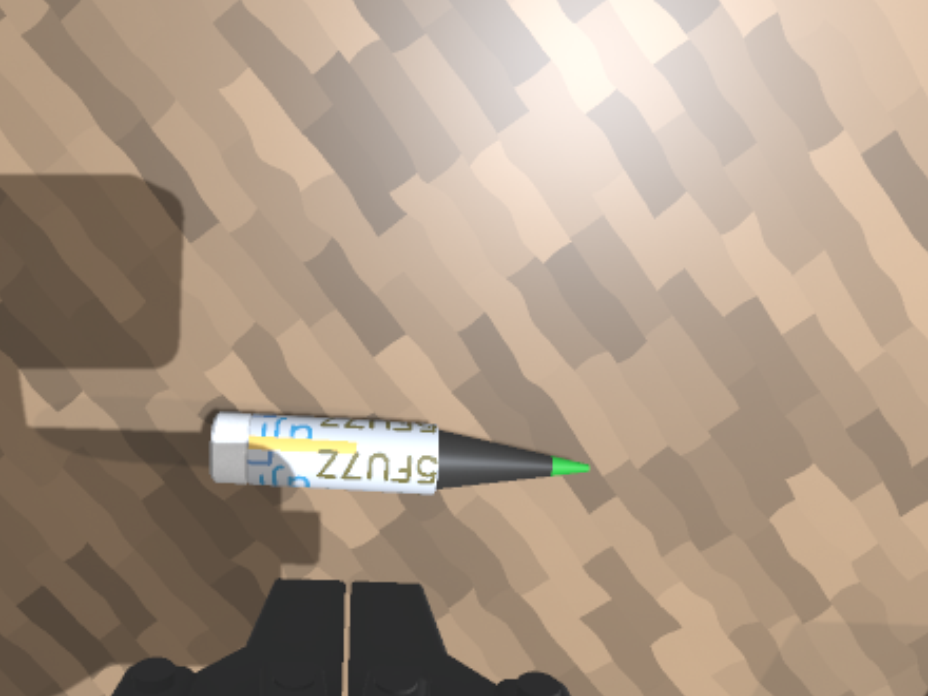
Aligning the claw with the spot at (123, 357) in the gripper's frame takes 6.2 cm left and 0.9 cm up.
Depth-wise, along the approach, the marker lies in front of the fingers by 10.0 cm.
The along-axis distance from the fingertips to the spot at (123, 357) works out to 11.8 cm.
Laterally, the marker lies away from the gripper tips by 0.3 cm right.
